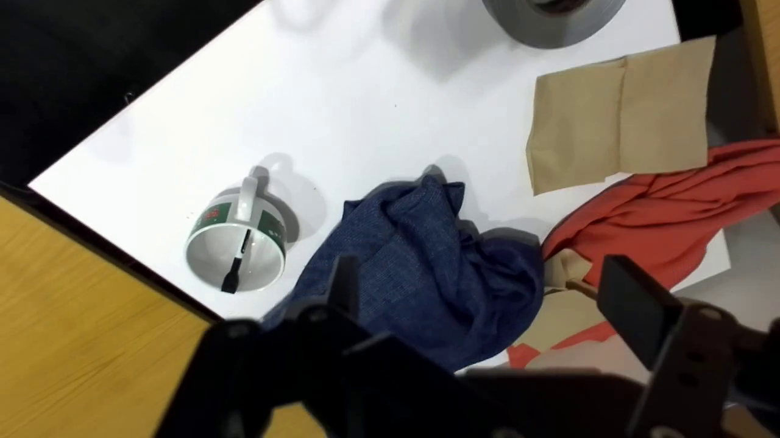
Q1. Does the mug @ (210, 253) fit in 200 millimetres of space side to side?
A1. Yes

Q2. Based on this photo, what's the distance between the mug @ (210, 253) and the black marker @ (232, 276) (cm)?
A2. roughly 4.3 centimetres

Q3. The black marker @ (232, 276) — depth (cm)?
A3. It's about 60.5 centimetres away.

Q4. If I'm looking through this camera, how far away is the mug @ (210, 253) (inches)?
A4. Maybe 23.8 inches.

